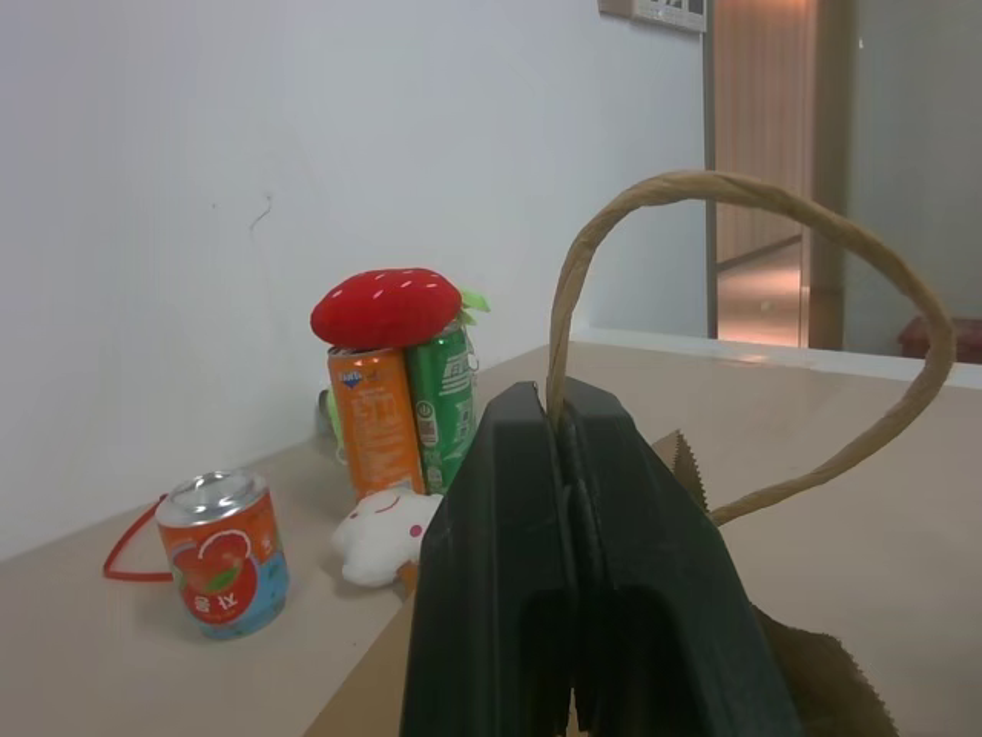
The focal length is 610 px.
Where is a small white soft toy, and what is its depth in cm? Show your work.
Pixel: (379, 536)
Endpoints: (361, 586), (398, 488)
Apparent span = sqrt((398 - 361)^2 + (586 - 488)^2) = 105 px
Real span ≈ 7.0 cm
Distance from the camera = focal length * real span / apparent span = 610 * 7.0 / 105 = 40.7 cm
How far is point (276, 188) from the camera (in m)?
0.61
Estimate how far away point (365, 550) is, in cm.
38.0
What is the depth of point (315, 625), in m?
0.36
